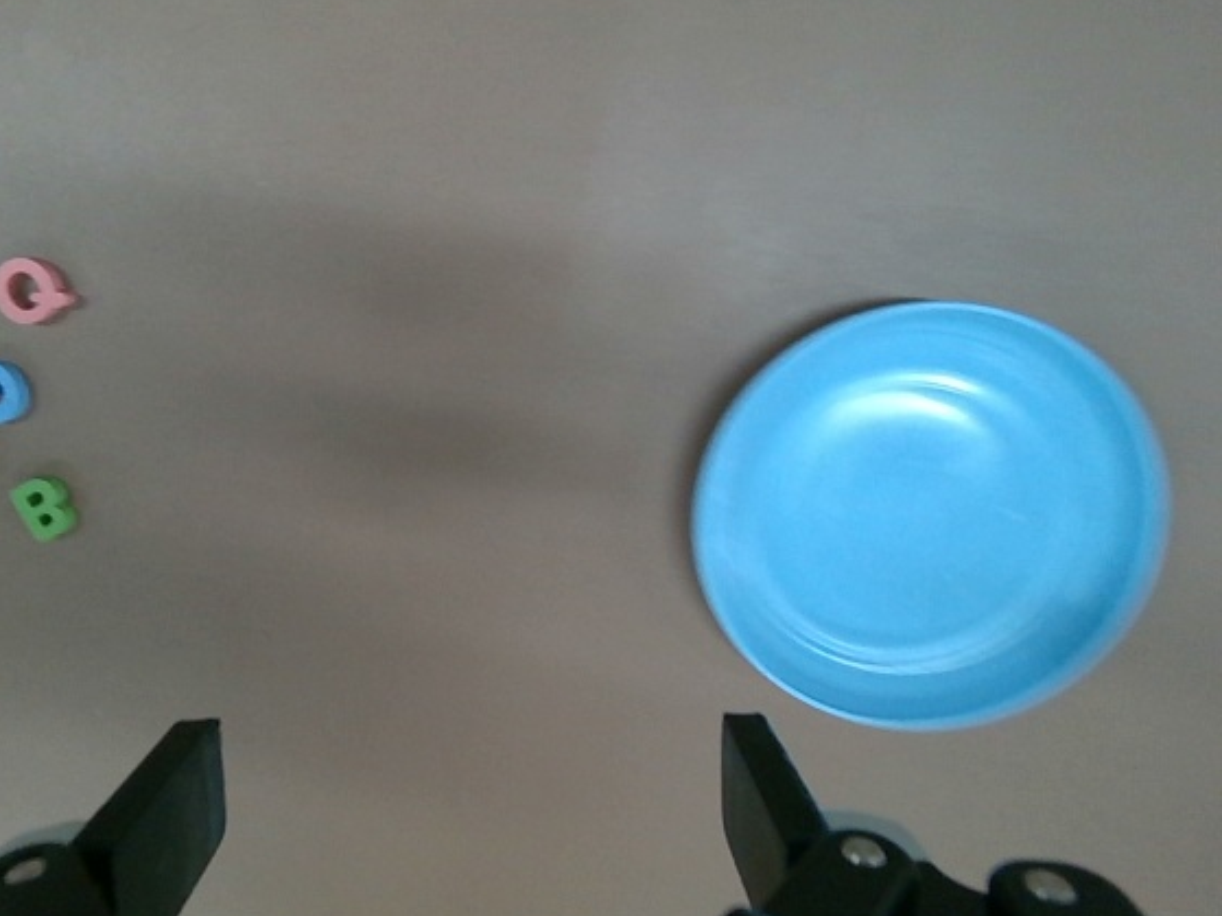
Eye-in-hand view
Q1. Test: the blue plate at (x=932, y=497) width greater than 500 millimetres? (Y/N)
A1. N

